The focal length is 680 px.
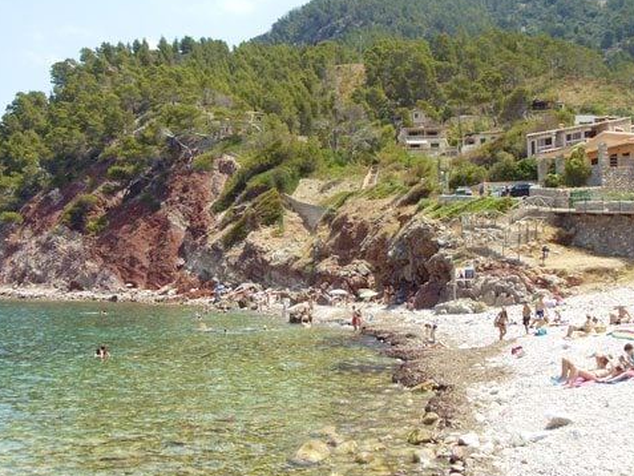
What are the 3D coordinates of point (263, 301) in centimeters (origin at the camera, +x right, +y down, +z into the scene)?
(-457, 540, 5834)

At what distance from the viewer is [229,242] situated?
233 feet

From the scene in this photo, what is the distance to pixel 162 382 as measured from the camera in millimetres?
26162

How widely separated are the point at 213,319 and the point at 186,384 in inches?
931

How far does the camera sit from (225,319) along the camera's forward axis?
48775 millimetres

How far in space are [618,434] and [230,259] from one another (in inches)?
2282

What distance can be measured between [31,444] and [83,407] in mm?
4207

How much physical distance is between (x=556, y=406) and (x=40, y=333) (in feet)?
118

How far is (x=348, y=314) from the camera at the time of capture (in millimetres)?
46573

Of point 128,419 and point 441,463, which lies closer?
point 441,463

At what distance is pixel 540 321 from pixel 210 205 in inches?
2137

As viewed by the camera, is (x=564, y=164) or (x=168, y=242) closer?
(x=564, y=164)

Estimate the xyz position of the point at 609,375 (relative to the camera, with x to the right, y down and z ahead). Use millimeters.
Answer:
(7579, 3566, 18031)

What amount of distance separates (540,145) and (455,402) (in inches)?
1876

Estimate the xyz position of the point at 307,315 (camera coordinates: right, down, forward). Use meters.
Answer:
(-0.62, 5.08, 44.67)

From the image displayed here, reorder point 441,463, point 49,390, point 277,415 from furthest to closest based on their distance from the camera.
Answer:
point 49,390 → point 277,415 → point 441,463

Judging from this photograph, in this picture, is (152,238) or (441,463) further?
(152,238)

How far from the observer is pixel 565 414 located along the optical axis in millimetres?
15933

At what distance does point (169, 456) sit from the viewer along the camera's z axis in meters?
16.7

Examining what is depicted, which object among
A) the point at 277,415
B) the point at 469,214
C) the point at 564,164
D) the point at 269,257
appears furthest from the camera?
the point at 269,257

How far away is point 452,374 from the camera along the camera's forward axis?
2392 centimetres

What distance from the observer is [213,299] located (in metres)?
65.8

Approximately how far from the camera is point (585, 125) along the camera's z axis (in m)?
61.0
